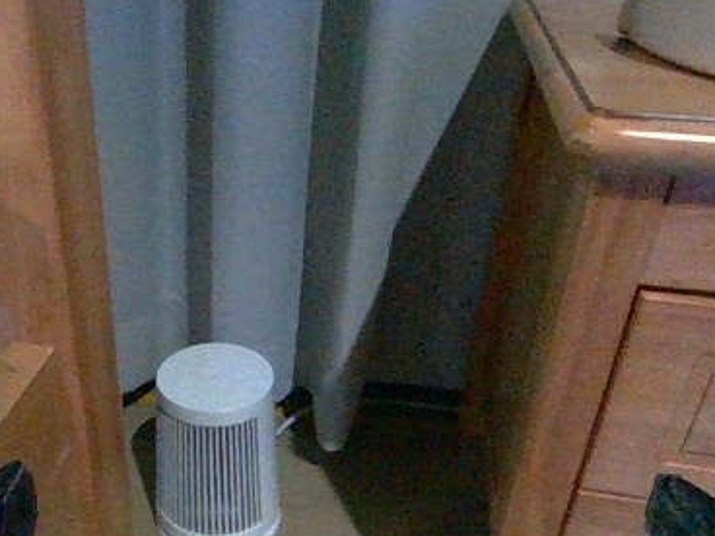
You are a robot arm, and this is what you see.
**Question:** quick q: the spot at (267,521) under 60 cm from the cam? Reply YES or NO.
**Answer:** NO.

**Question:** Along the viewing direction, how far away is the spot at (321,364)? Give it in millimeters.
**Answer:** Estimated at 876 mm.

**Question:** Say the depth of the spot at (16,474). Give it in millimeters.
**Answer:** I'd say 89 mm.

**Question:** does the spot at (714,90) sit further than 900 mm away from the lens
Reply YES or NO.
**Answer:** NO.

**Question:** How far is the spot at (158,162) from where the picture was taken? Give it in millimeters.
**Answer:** The depth is 751 mm.

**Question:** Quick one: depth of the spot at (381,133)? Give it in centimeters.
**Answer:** Close to 73 cm.

